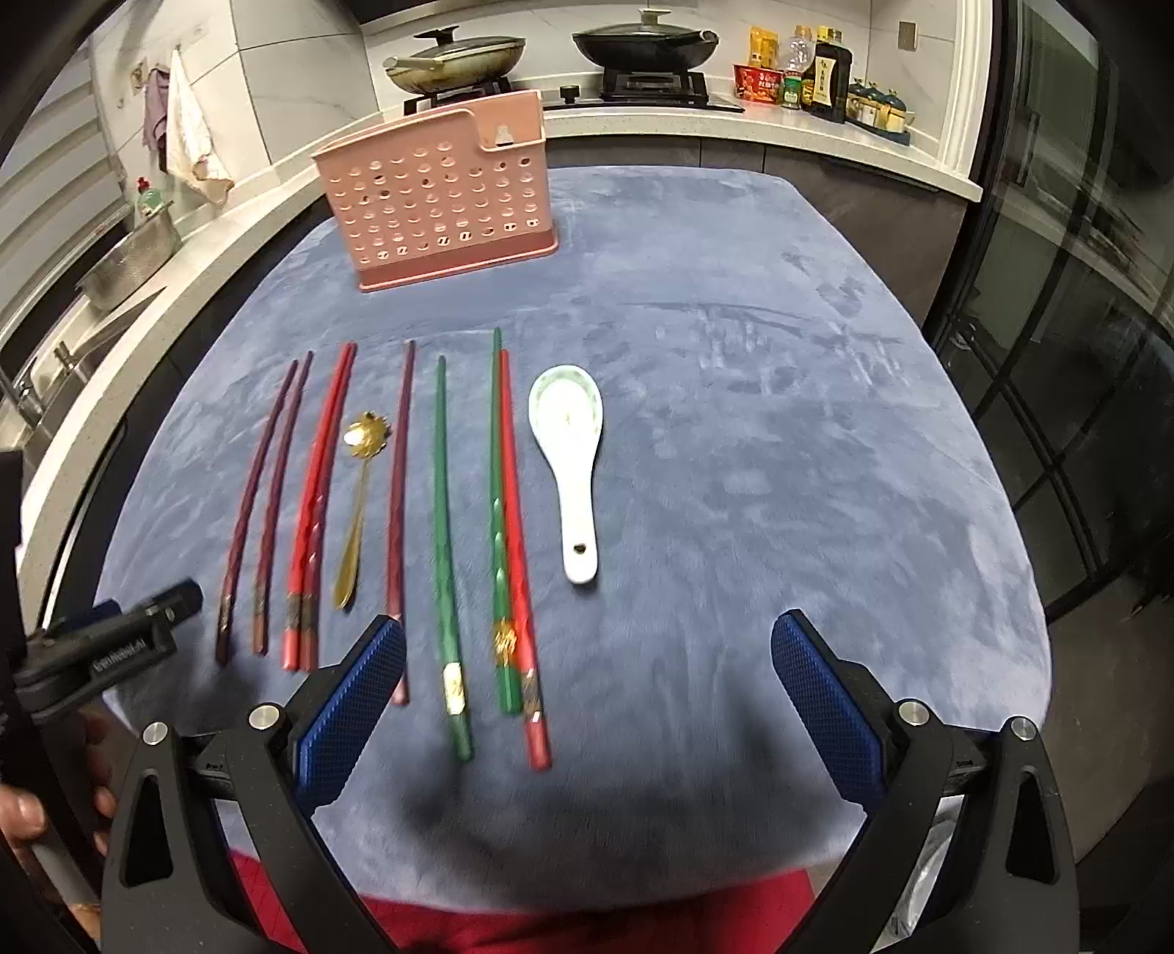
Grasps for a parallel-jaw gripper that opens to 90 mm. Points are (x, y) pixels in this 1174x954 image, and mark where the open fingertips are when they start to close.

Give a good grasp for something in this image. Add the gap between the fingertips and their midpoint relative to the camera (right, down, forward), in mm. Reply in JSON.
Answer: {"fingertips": [[337, 459], [401, 412]], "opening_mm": 48, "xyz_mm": [-133, -35, 249]}

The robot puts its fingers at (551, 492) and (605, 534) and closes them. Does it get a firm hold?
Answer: No

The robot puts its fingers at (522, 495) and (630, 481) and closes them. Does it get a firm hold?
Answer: Yes

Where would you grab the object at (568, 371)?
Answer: [[501, 478], [641, 468]]

